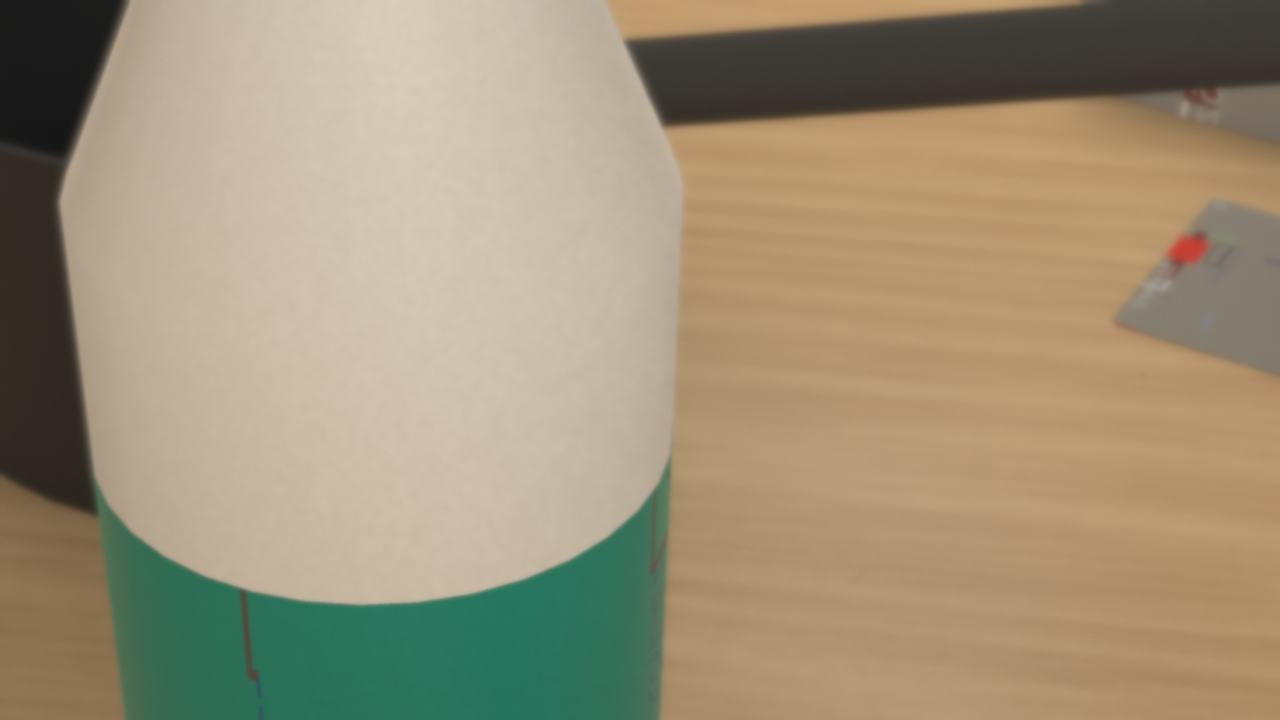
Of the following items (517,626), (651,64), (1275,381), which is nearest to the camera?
(517,626)

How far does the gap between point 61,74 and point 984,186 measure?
0.27 metres

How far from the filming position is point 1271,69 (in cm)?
48.8

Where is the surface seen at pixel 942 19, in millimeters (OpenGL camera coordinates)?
(69, 78, -505)

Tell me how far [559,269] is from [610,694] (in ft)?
0.22

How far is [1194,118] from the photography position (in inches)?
28.06

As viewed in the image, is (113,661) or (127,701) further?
(113,661)

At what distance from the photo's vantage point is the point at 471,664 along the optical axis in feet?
0.88

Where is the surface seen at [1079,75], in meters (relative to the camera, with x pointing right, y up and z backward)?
(0.098, 0.064, -0.496)

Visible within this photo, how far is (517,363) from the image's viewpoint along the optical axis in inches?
9.79

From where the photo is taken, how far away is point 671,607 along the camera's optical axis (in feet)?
1.64

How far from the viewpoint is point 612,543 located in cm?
27.5

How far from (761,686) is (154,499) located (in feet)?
0.77

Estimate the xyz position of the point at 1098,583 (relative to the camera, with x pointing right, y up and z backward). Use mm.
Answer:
(106, -51, -510)

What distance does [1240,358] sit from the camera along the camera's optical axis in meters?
0.59

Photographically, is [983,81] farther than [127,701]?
Yes

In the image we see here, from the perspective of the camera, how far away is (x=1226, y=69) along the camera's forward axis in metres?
0.49

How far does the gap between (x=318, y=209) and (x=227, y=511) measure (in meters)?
0.04

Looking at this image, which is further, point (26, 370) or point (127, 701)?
point (26, 370)

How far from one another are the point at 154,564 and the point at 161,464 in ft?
0.06

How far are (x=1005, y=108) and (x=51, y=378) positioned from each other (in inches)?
13.47

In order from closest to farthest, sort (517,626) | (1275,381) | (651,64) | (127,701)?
(517,626) → (127,701) → (651,64) → (1275,381)

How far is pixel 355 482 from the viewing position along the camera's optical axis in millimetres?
251
